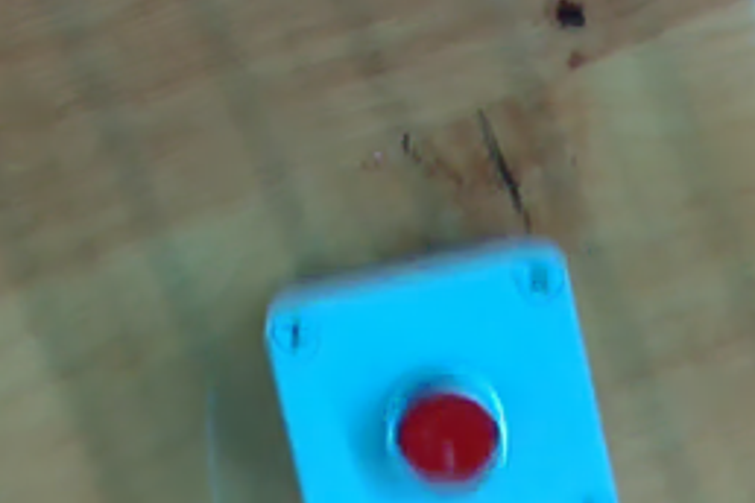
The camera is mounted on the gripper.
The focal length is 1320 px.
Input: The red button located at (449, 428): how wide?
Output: 2.4 cm
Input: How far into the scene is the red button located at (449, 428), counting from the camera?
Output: 30.6 cm
